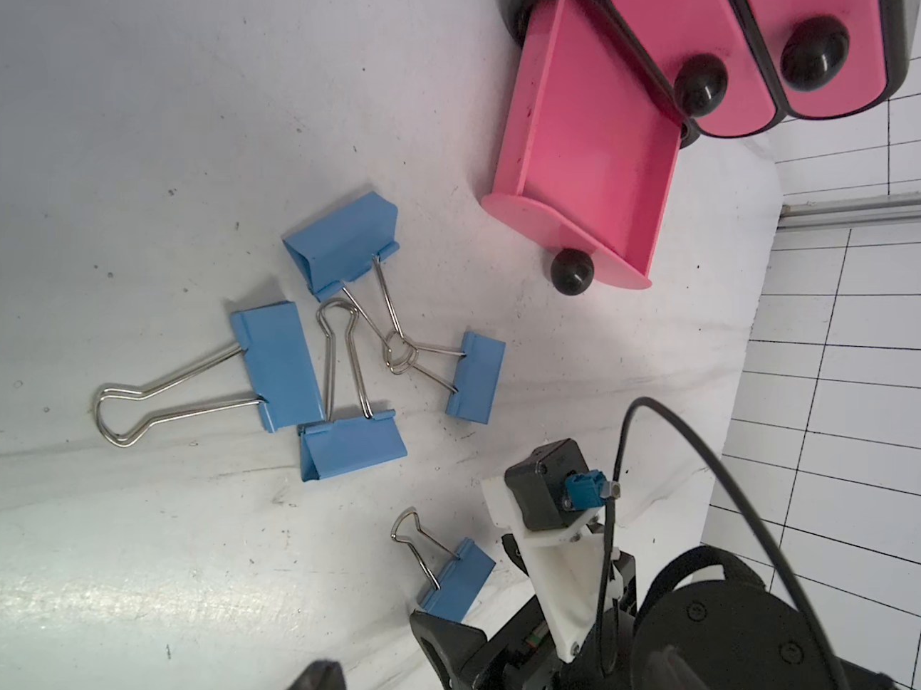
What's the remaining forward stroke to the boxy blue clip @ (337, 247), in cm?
I'd say 16.4 cm.
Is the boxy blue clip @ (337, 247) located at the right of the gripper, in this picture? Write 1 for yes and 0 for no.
0
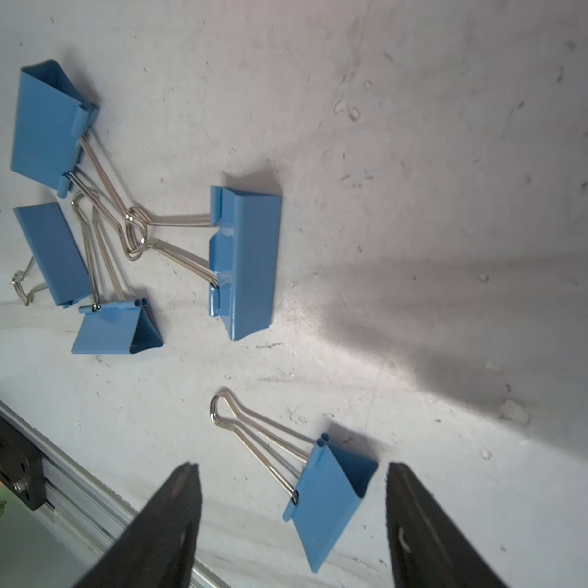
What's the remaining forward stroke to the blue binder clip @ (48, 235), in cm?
I'd say 10.3 cm.
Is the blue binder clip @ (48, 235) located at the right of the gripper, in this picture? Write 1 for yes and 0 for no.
0
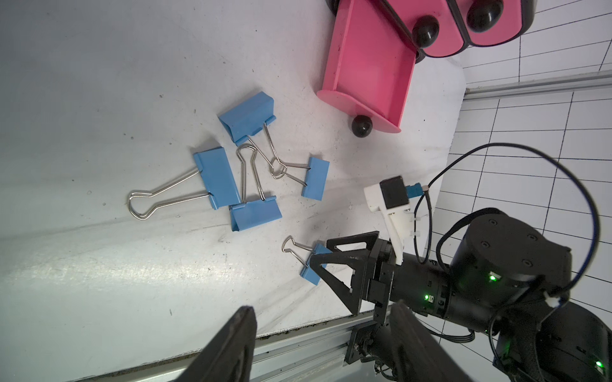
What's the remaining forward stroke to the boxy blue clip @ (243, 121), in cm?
I'd say 14.4 cm.
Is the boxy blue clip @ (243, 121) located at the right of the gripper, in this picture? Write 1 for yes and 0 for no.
0
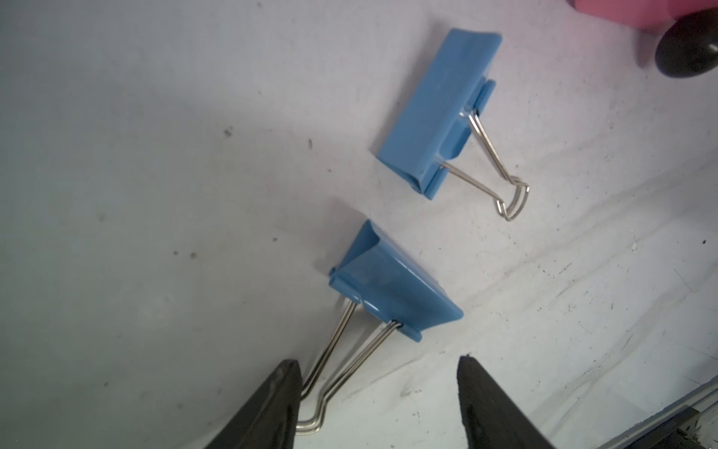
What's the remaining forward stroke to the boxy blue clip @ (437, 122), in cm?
I'd say 3.1 cm.
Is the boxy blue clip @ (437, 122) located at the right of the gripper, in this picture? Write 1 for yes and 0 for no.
1
